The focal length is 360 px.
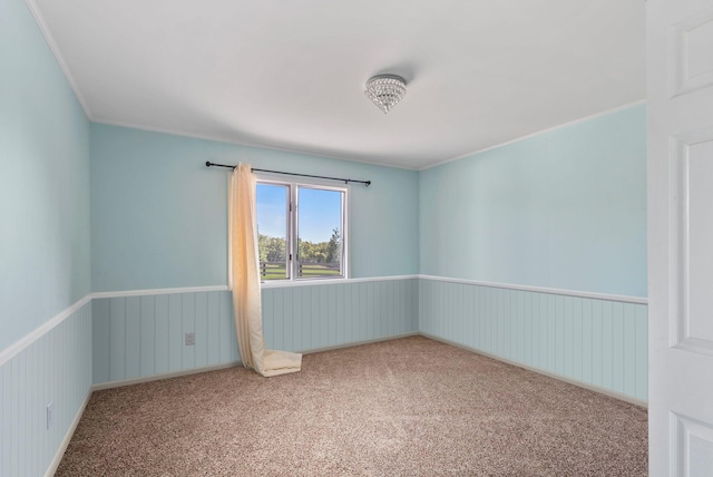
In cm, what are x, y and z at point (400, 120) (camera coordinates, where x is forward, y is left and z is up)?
(323, -39, 105)

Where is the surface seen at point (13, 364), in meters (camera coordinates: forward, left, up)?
(1.51, 1.42, -0.53)

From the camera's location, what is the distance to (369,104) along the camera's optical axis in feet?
9.34

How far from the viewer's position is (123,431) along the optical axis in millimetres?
2451

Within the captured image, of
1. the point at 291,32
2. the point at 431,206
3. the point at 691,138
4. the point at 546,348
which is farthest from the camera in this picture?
the point at 431,206

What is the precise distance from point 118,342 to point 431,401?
9.08ft

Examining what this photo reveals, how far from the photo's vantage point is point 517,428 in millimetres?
2453

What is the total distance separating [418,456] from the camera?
84.4 inches

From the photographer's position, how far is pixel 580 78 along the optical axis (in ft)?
7.87

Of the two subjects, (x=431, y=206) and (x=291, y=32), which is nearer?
(x=291, y=32)

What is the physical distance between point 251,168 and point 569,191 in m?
3.12

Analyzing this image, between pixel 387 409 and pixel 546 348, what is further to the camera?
pixel 546 348

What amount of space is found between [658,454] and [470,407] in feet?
6.09

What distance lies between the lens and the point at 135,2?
1.67 m

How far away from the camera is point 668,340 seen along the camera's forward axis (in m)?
1.03

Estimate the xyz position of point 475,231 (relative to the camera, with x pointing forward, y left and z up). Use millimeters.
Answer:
(4281, -1403, 86)

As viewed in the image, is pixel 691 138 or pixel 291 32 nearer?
pixel 691 138

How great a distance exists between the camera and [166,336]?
11.3ft

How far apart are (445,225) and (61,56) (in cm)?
398

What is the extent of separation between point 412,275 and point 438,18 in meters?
3.67

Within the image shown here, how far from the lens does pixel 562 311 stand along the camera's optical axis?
334cm

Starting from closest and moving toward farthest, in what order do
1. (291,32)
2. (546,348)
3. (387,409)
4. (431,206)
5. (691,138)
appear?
(691,138), (291,32), (387,409), (546,348), (431,206)

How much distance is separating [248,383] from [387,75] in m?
2.82
